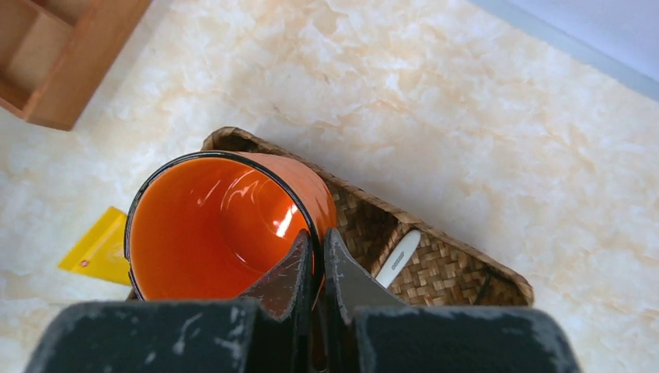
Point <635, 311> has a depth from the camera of 12.1 in.
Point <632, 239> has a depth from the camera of 12.1 in.
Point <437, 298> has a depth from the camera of 12.3 in.
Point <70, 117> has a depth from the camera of 12.7 in.
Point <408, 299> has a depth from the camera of 12.4 in.
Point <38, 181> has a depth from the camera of 13.1 in.
